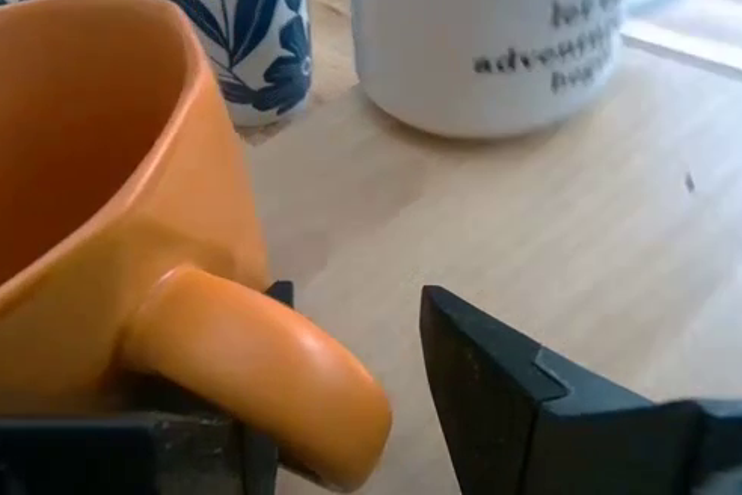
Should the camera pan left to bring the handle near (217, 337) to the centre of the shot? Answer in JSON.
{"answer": "yes"}

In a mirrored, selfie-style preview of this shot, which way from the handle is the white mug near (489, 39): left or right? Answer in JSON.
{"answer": "left"}

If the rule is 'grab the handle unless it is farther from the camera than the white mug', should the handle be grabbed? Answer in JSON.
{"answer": "yes"}

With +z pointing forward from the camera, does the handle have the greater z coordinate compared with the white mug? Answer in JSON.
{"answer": "no"}

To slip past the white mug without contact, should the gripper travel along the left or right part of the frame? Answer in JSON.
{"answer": "left"}

